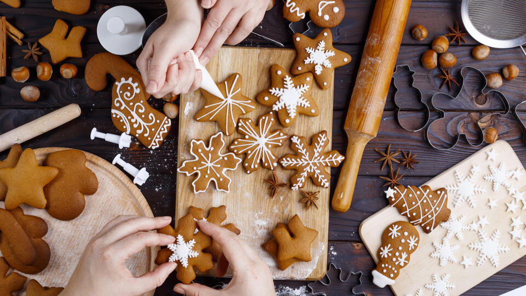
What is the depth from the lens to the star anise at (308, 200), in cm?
69.9
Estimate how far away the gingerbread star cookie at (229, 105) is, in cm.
69.4
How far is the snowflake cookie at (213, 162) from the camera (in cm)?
69.1
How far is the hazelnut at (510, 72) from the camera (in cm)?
71.6
